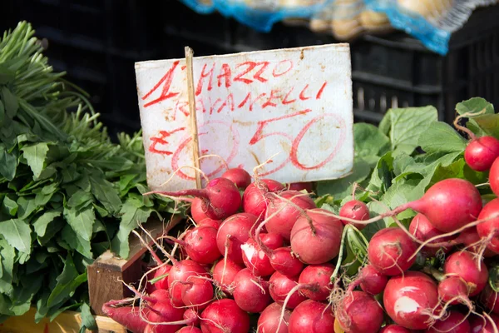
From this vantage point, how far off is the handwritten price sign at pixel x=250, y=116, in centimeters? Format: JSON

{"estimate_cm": 91.1}

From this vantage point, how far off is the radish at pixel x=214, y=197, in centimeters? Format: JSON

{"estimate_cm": 82.1}

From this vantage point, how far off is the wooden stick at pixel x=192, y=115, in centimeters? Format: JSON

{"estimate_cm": 89.4}

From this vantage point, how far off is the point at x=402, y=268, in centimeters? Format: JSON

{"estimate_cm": 71.1}

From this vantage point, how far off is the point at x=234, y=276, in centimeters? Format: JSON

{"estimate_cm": 80.0}

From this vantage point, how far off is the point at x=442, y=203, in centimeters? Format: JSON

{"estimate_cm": 71.1}

